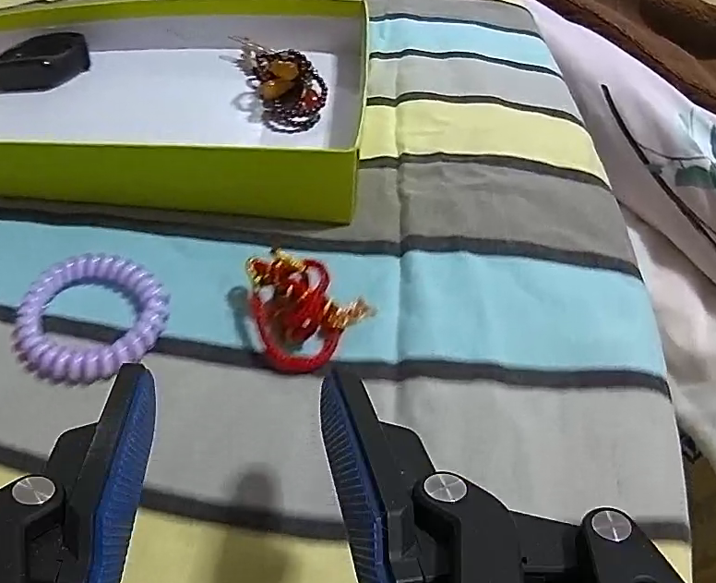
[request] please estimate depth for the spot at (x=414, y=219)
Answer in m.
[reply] 0.217 meters
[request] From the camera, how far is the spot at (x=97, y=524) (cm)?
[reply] 7.0 centimeters
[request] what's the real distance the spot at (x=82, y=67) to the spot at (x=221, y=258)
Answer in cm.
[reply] 18.1 centimeters
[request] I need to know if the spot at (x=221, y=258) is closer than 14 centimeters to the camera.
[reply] No
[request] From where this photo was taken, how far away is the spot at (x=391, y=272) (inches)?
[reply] 8.0 inches
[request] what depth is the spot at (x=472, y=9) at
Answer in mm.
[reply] 359 millimeters
